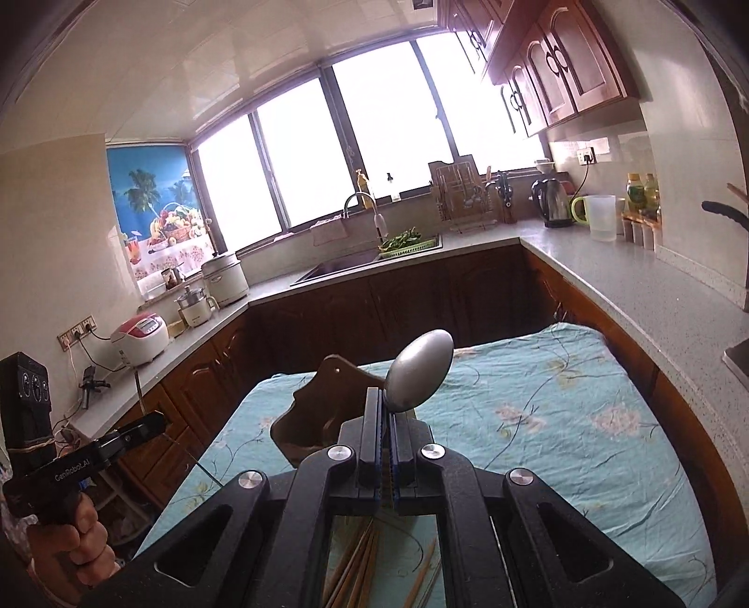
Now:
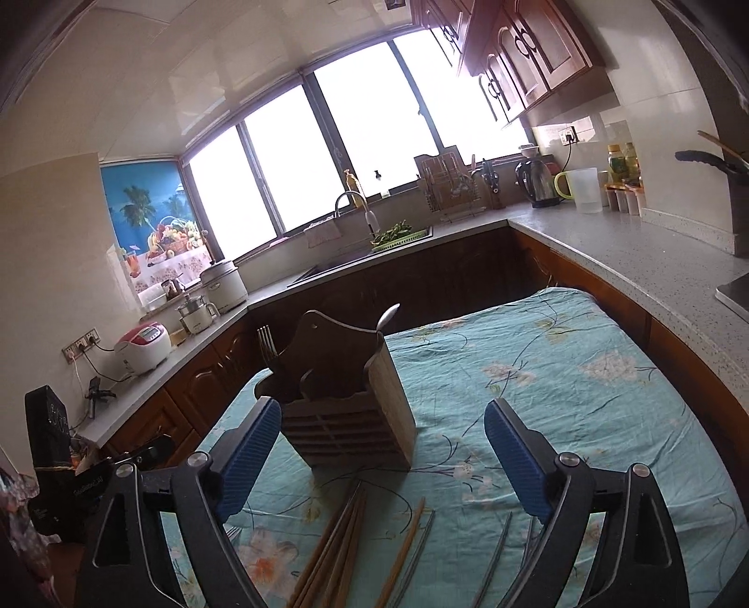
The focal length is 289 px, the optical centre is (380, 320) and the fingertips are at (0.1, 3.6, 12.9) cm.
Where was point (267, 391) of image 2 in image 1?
[286, 430]
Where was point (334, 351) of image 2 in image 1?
[355, 394]
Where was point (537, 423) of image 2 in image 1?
[544, 473]
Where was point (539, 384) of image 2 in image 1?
[548, 433]
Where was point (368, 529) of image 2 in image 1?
[382, 566]
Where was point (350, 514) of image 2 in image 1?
[364, 550]
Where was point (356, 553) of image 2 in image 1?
[371, 589]
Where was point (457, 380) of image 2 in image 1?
[468, 420]
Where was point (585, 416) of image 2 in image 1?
[589, 469]
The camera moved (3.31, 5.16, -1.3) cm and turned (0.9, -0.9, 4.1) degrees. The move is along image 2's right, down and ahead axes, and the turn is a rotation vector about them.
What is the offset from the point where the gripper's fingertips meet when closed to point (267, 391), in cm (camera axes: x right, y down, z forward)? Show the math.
Same point in image 1: (286, 430)
Lens distortion: too large to triangulate
Estimated depth ~ 28.4 cm
Right of the camera ~ -12.0 cm
Down from the camera ~ 7.6 cm
Offset = (right, down, depth) - fingertips = (-12.0, 7.6, 28.4) - (0.1, 3.6, 12.9) = (-12.1, 4.0, 15.5) cm
If I closed now, would that point be between the fingertips? no
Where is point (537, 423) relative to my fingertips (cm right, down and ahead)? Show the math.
Same point in image 1: (544, 473)
Lens distortion: too large to triangulate
Estimated depth ~ 25.4 cm
Right of the camera ~ 16.3 cm
Down from the camera ~ 10.7 cm
Offset = (right, down, depth) - fingertips = (16.3, 10.7, 25.4) - (0.1, 3.6, 12.9) = (16.2, 7.1, 12.5) cm
If I closed now, would that point be between the fingertips? no
